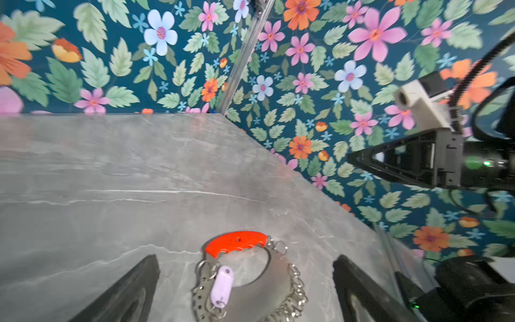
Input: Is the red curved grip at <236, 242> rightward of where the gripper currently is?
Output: no
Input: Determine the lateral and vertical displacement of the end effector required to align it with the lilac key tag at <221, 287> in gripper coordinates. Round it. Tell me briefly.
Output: Shift 1 in left and 6 in down.
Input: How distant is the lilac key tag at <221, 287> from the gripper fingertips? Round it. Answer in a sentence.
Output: The straight-line distance between the gripper tips and the lilac key tag at <221, 287> is 7 in.
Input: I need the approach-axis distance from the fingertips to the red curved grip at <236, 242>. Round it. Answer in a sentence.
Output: In the pointing direction, the distance still to close between the jaws and the red curved grip at <236, 242> is 6 in.
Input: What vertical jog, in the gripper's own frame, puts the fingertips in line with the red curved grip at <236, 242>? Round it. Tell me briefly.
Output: It's 6 in down in the gripper's frame.
